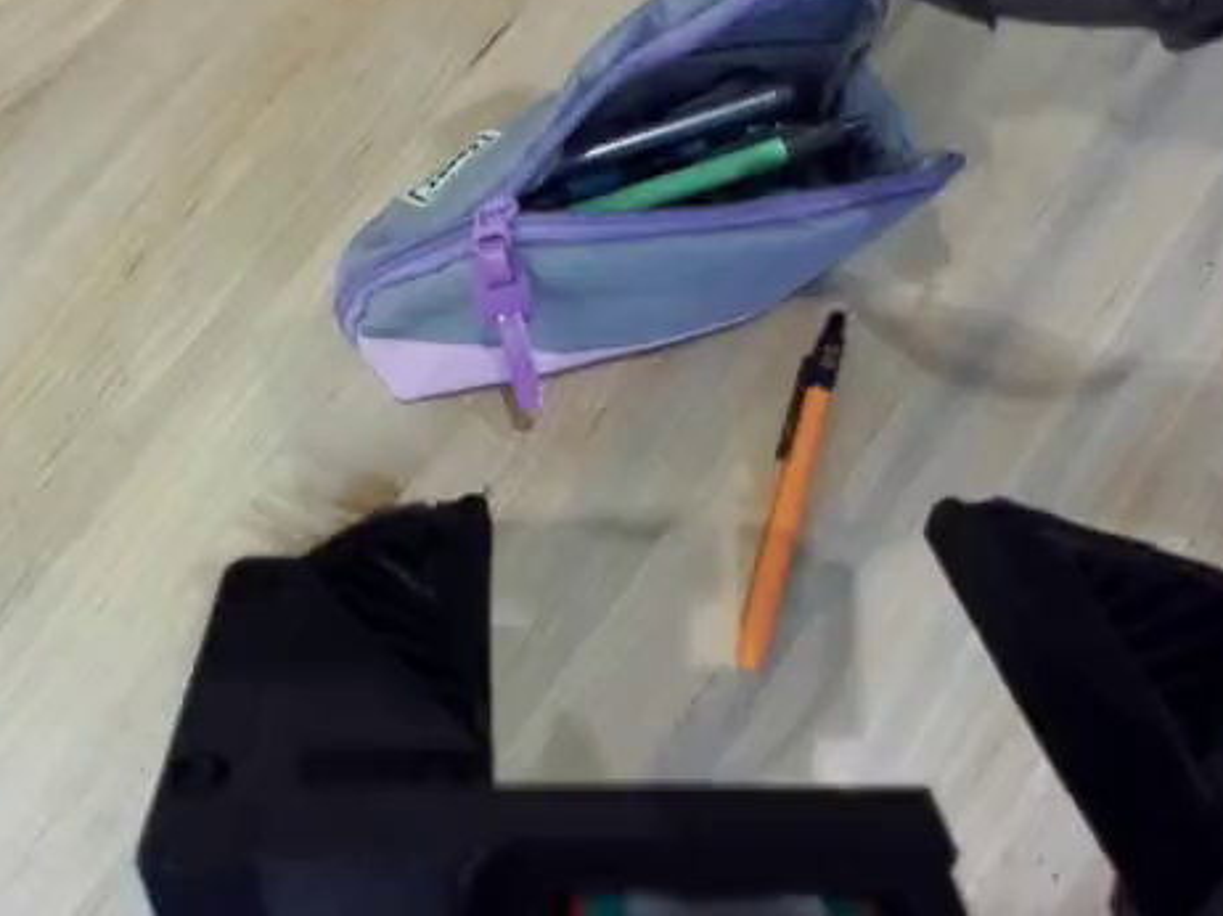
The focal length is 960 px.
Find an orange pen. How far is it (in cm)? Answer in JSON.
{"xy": [792, 496], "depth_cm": 37.7}
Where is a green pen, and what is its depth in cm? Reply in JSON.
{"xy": [713, 170], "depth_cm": 35.5}
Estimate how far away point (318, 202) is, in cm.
40.2
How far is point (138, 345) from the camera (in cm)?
39.1
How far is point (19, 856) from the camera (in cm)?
35.8
